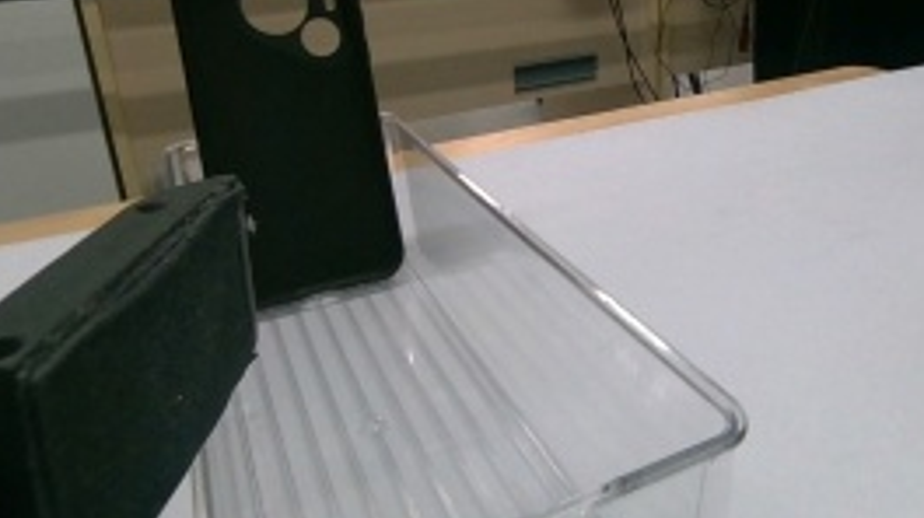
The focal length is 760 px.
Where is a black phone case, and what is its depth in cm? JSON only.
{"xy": [285, 99], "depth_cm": 33.6}
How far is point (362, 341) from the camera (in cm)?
30.7
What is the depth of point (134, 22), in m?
1.323
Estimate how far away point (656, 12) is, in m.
1.780
